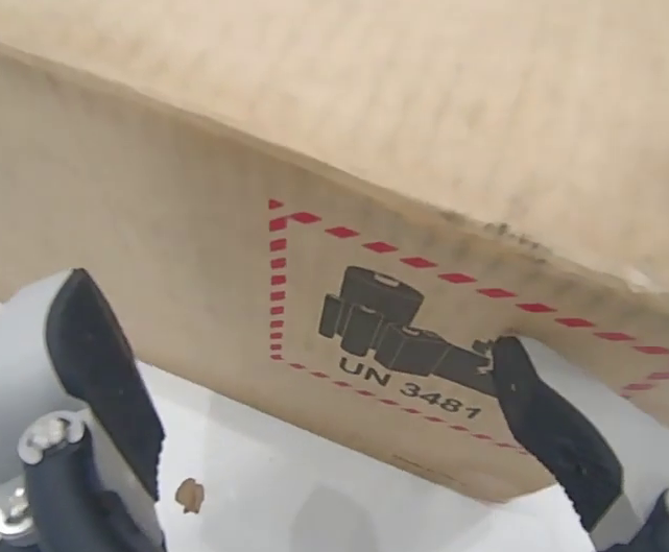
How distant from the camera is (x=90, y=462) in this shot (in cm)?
7.6

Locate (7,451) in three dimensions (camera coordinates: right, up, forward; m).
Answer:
(-0.051, -0.028, 0.077)

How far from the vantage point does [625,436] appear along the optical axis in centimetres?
8.5

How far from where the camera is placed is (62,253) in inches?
6.44

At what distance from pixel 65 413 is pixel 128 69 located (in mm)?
64

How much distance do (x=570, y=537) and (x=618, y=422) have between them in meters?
0.164

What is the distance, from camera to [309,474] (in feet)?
0.711

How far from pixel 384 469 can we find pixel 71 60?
0.637ft

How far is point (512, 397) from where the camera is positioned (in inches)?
4.11

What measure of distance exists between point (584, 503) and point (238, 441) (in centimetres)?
16.3

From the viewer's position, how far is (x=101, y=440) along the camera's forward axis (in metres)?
0.081

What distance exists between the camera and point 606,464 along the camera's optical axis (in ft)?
0.277

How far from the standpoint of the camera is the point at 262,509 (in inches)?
8.18

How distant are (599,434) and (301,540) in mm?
155

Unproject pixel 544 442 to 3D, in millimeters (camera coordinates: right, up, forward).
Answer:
(42, -33, 97)

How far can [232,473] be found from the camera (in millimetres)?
214

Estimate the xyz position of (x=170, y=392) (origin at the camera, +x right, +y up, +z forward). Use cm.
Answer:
(-7.5, -5.3, 22.8)
